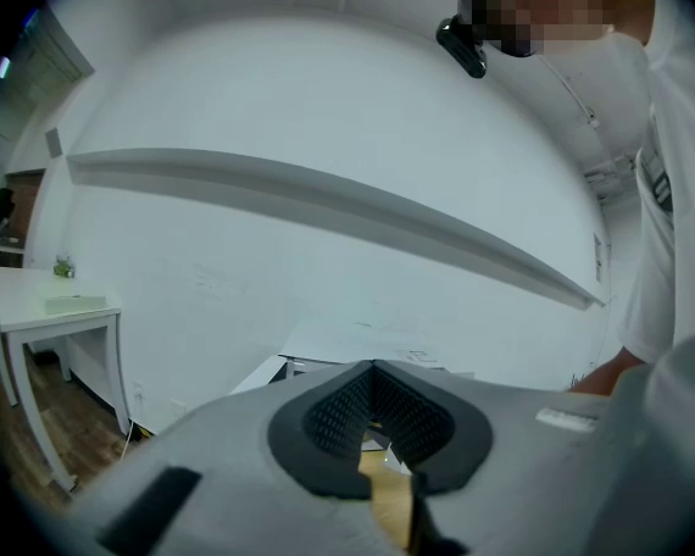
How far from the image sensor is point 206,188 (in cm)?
65.2

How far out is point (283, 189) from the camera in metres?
0.70

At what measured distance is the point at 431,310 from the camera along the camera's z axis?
30.84 inches

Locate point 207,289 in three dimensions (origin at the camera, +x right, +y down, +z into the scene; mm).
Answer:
(-567, 49, 661)

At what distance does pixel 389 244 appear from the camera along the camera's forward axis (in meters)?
0.75

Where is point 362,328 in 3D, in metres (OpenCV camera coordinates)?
(0.061, 0.208, 0.738)

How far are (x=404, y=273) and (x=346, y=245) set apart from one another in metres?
0.27

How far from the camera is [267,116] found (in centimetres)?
53.2

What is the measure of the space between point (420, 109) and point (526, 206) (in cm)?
76.1

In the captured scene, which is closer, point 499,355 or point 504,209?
point 504,209

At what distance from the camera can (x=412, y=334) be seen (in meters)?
0.78

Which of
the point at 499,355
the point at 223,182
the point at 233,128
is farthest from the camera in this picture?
the point at 499,355

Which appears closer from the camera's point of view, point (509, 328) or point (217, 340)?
point (217, 340)

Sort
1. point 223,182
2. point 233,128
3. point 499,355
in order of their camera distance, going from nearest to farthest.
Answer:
point 233,128, point 223,182, point 499,355

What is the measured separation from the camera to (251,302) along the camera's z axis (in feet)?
2.25

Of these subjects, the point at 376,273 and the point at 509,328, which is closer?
the point at 376,273

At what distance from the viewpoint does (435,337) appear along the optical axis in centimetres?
79.0

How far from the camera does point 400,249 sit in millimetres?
759

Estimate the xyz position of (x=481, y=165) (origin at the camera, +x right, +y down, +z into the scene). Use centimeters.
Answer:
(62.0, -53.7, 65.3)

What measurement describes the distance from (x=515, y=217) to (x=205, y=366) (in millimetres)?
1607

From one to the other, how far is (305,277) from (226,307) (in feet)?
1.14

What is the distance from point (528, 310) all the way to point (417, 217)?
1.04 meters

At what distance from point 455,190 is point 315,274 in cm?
66.3
